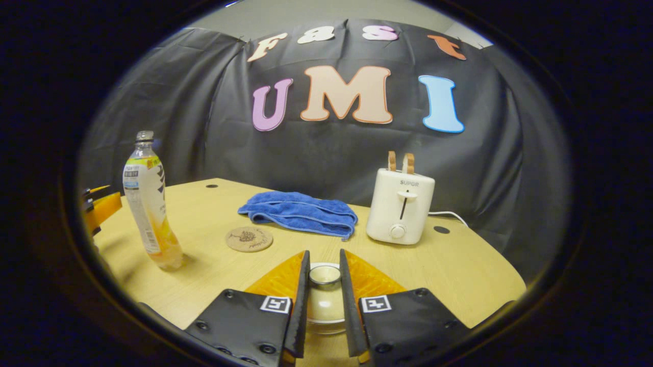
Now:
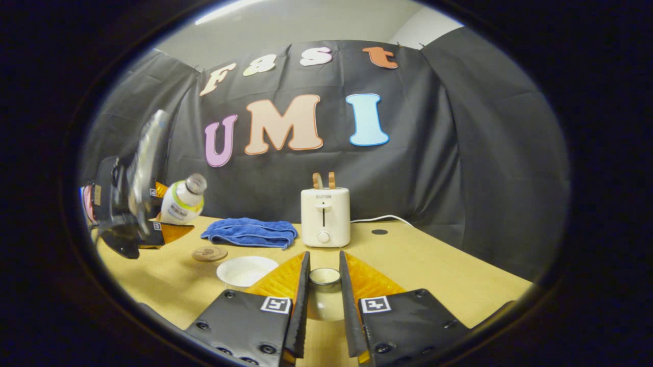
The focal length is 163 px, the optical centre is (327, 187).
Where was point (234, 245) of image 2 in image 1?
[282, 228]
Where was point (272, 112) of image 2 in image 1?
[335, 78]
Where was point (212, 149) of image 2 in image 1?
[261, 113]
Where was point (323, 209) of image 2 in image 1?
[406, 198]
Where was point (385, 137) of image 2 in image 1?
[461, 127]
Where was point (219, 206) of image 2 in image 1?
[261, 175]
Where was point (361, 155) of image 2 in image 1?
[433, 140]
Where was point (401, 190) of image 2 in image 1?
[466, 187]
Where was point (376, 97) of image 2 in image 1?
[450, 82]
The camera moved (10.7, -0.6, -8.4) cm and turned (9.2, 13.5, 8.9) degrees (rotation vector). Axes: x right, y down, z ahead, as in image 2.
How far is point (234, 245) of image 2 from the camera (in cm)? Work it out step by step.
Match in image 1: (282, 228)
Lens distortion: too large to triangulate
Estimated depth ≈ 41.4 cm
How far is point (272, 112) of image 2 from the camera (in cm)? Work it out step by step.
Match in image 1: (335, 78)
Lens distortion: too large to triangulate
Estimated depth ≈ 81.2 cm
